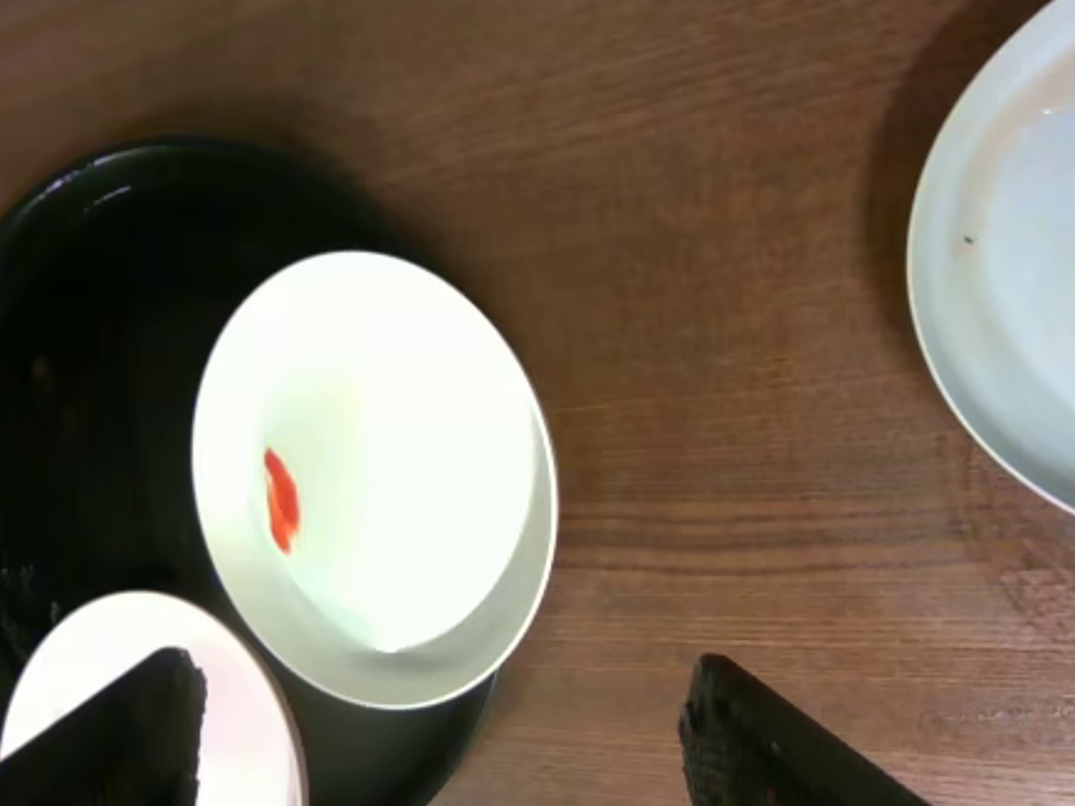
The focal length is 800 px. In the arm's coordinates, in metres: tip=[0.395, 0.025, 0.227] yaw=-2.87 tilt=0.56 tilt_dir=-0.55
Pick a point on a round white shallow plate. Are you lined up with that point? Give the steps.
Round white shallow plate: at (1073, 213)
Where the gripper would land: (678, 471)
Gap right in the picture: about 0.124 m
Gap up in the picture: about 0.090 m
Picture right, in the arm's axes = (cos(yaw), sin(yaw)) = (cos(-2.87), sin(-2.87)) = (-0.963, -0.268)
Picture up, in the arm's axes = (-sin(yaw), cos(yaw)) = (0.268, -0.963)
Move = gap right * picture right + gap up * picture up = 0.124 * (-0.963, -0.268) + 0.090 * (0.268, -0.963) = (-0.095, -0.120) m
New position = tip + move = (0.395, 0.025) + (-0.095, -0.120) = (0.300, -0.095) m
Length of the move = sqrt((-0.095)^2 + (-0.120)^2) = 0.153 m
Lined up (within 0.02 m)? 0.153 >= 0.02, so no
